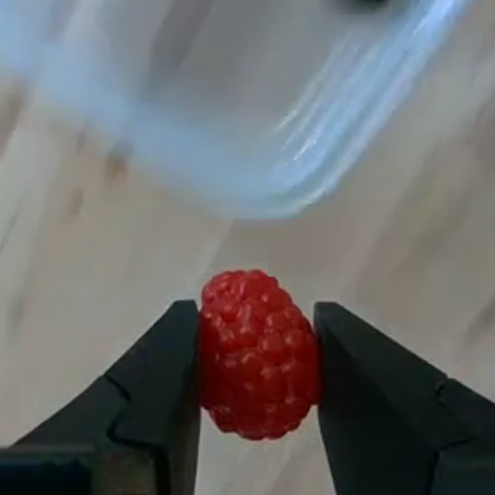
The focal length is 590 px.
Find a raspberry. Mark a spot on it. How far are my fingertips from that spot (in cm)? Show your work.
Where the fingertips would meet: at (268, 333), depth: about 11.0 cm
Raspberry: at (255, 335), depth: about 9.5 cm
Ahead = object depth - fingertip depth = 9.5 - 11.0 = -1.5 cm
Right of the fingertips: about -0.3 cm
Down from the fingertips: about -0.2 cm
Distance = sqrt(ahead^2 + right^2 + down^2) = sqrt((-1.5)^2 + (-0.3)^2 + (-0.2)^2) = 1.5 cm
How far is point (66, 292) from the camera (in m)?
0.220
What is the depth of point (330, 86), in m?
0.202
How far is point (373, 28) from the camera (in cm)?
19.8
